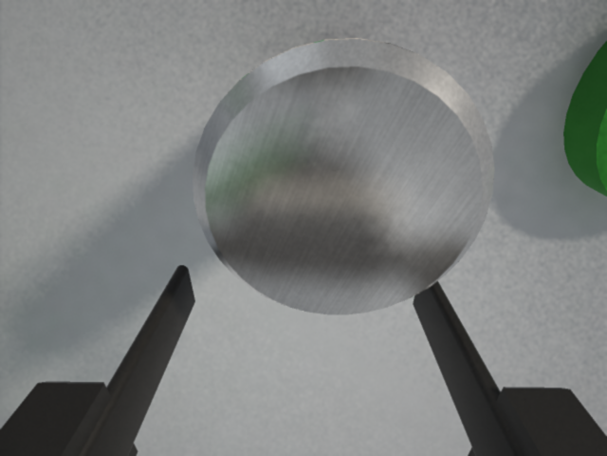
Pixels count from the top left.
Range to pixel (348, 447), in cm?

35.5 cm.

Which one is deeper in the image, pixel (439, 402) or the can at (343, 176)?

Pixel (439, 402).

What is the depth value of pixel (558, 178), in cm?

18.5 cm.

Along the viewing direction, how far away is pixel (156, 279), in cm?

24.1 cm.

